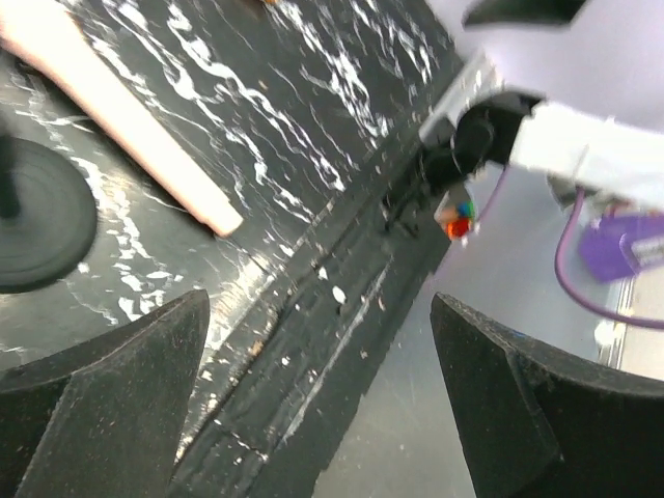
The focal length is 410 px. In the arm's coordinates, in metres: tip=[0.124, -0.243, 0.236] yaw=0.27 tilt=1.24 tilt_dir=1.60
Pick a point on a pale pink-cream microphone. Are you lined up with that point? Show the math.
Pale pink-cream microphone: pixel (39, 31)
Where the gripper would land, going straight down: (166, 339)
Error right in the image ≈ -0.119 m
Error up in the image ≈ 0.202 m
Image right, in the arm's axes = (cos(yaw), sin(yaw)) = (cos(0.27), sin(0.27)) = (0.964, 0.267)
Image up, in the arm's axes = (-sin(yaw), cos(yaw)) = (-0.267, 0.964)
Move = error right × image right + error up × image up = -0.119 × (0.964, 0.267) + 0.202 × (-0.267, 0.964) = (-0.169, 0.163) m
New position = tip + move = (0.124, -0.243) + (-0.169, 0.163) = (-0.045, -0.080) m
Length of the move = √((-0.169)² + 0.163²) = 0.235 m
Lined up (within 0.02 m)? 0.235 ≥ 0.02, so no
